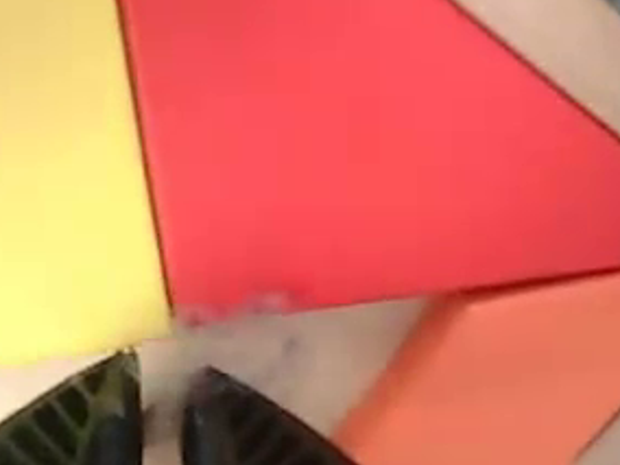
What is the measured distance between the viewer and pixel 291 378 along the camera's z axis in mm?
130

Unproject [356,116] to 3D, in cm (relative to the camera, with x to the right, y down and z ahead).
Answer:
(0.5, -1.3, 11.4)

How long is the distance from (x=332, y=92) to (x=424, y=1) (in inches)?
0.55

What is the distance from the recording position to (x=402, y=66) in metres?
0.113

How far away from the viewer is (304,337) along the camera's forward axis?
129mm

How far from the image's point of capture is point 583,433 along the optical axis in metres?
0.132

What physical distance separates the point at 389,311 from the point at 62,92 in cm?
5.0

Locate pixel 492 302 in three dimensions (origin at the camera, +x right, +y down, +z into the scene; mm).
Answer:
(22, 9, 124)

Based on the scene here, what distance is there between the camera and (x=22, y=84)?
0.359ft

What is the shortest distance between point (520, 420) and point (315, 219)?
3.8 cm

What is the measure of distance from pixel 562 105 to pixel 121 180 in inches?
2.02

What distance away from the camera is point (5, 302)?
11.9 cm

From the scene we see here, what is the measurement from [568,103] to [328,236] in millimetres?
31

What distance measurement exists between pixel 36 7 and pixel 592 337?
78 mm

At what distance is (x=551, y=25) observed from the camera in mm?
113

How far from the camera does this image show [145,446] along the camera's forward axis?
0.119 m

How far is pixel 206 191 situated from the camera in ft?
0.379

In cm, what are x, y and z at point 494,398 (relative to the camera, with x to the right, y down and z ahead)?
(2.3, 2.1, 12.9)
